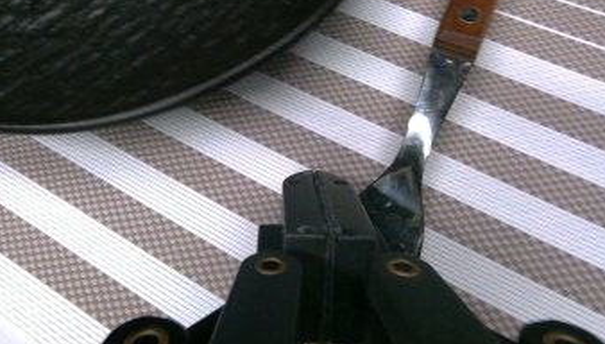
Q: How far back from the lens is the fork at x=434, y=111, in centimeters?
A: 12.2 centimeters
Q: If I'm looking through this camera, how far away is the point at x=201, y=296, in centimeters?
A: 10.8 centimeters
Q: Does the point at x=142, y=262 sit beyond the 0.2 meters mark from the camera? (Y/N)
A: N
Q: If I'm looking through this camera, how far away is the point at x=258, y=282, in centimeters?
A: 6.5 centimeters
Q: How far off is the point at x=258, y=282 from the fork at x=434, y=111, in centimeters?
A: 8.3 centimeters
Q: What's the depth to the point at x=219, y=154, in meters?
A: 0.122 meters
